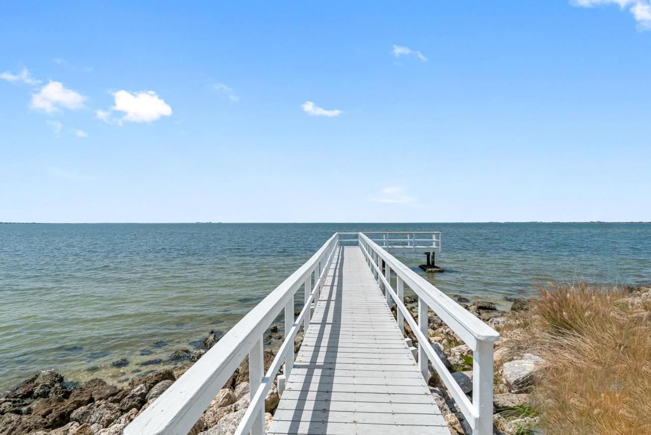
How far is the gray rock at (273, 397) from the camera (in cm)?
428.1
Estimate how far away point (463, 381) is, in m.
4.965
